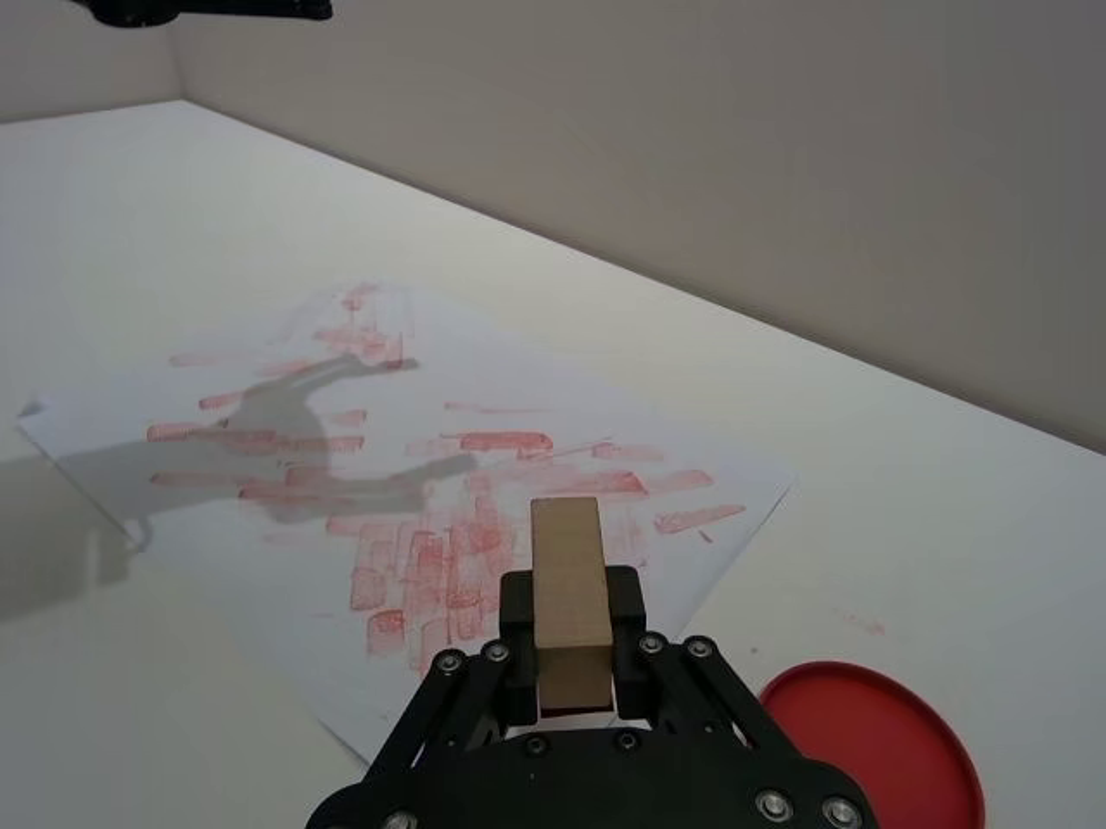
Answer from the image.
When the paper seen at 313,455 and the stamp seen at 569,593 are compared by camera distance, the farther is the paper.
